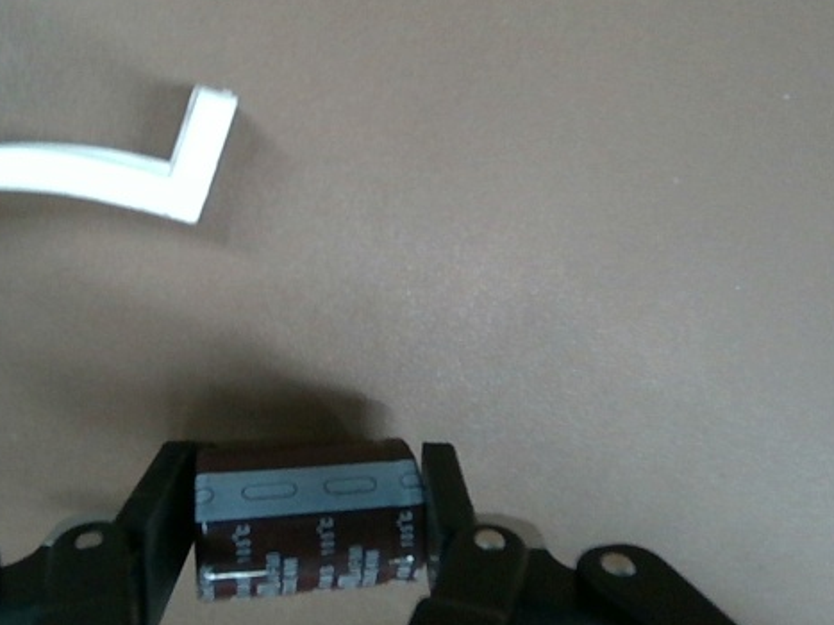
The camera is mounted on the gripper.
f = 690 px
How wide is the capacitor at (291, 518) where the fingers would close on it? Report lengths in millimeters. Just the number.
27
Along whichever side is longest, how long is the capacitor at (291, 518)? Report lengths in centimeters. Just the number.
4.3
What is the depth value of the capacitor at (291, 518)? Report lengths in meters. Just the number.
0.129
